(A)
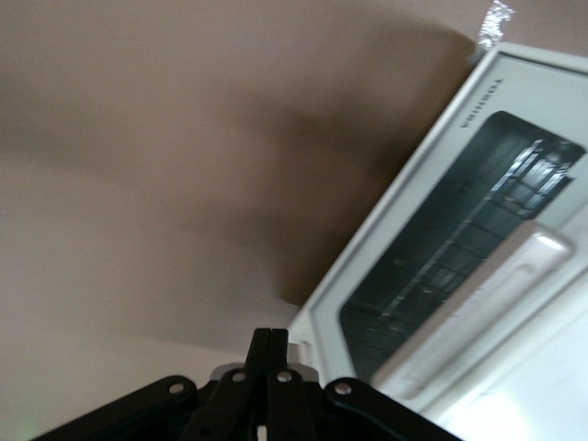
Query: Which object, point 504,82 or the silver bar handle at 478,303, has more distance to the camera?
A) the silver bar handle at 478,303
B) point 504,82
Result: B
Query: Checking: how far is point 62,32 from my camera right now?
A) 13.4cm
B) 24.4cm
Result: B
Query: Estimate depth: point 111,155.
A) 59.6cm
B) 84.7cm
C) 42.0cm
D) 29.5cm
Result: D
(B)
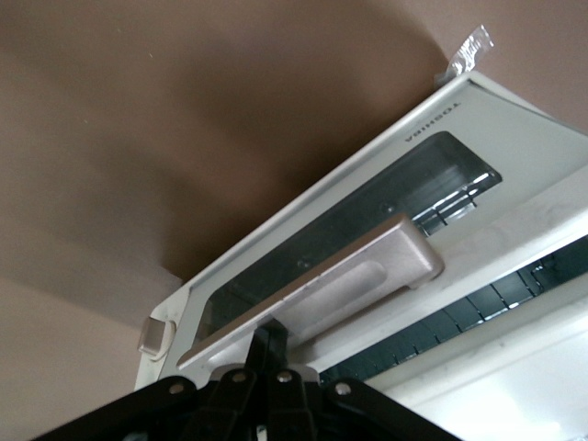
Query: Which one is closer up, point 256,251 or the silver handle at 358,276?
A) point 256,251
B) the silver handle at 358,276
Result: B
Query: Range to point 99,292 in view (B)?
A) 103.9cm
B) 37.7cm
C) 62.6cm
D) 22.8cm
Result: B
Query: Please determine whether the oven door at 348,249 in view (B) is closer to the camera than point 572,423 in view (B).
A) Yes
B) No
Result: A
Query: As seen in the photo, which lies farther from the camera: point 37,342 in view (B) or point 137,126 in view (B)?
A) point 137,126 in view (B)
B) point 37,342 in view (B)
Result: B
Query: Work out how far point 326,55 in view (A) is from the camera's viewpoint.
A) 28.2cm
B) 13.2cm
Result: A
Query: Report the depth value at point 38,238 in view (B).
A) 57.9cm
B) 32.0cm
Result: B
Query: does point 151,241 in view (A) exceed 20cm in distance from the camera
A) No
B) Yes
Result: B
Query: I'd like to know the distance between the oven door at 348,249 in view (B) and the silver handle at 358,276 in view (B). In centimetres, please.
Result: 1.3cm
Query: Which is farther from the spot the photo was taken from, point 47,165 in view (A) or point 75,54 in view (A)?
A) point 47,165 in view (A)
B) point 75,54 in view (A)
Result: A
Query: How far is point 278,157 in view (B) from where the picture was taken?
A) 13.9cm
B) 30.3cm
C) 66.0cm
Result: B
